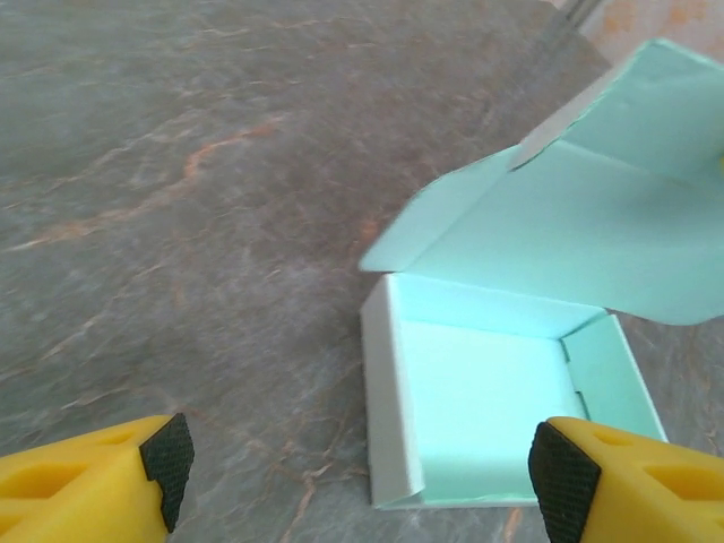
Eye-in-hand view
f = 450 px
Report the depth value at the paper box near (487, 396). Answer: 25.3 centimeters.
So how far is the surface at (397, 28) from the surface at (104, 440)? Answer: 47.8 centimeters.
Tell me the distance between the surface at (635, 273) and the surface at (439, 51). Answer: 34.1 centimeters.
Need to know the nearer one: the surface at (104, 440) or the surface at (336, 82). Answer: The surface at (104, 440).
Of the surface at (439, 51) and the surface at (635, 273), which one is farther from the camera? Answer: The surface at (439, 51).
Relative to the camera, is the surface at (553, 54) farther off than the surface at (397, 28)? Answer: Yes.
